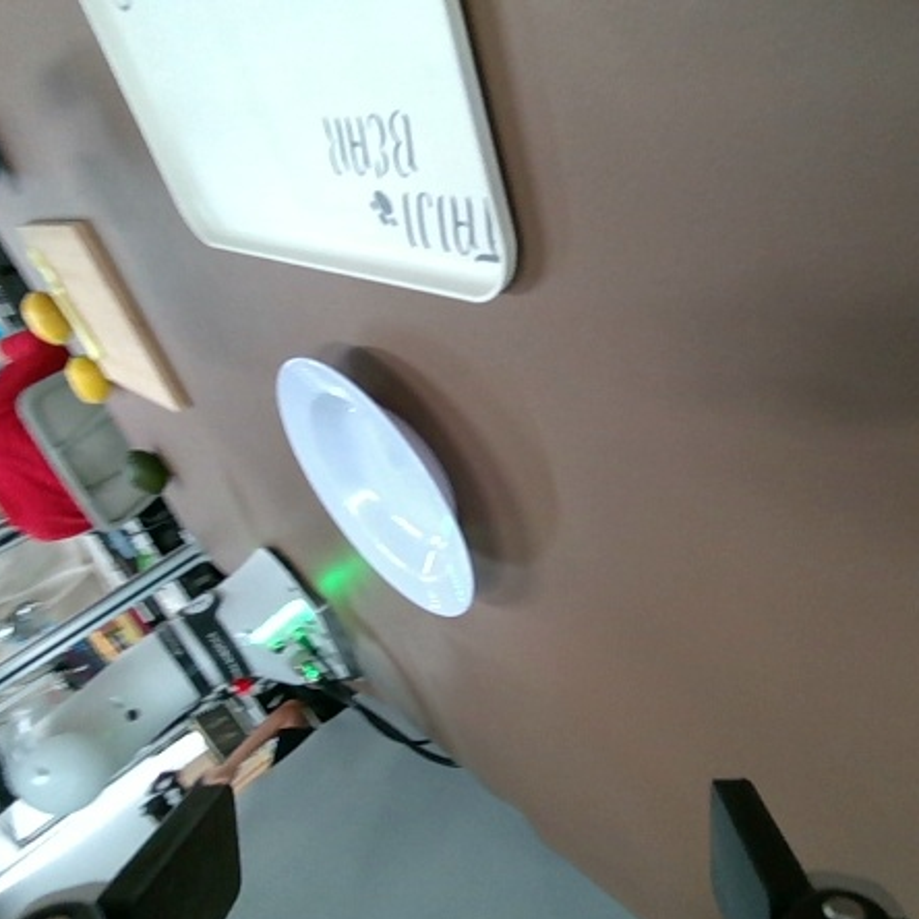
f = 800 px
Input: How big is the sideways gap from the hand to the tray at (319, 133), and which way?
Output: left: 0.098 metres
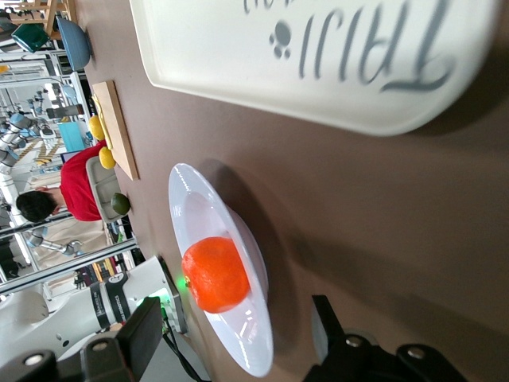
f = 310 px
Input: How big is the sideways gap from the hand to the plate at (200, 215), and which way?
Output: left: 0.050 metres
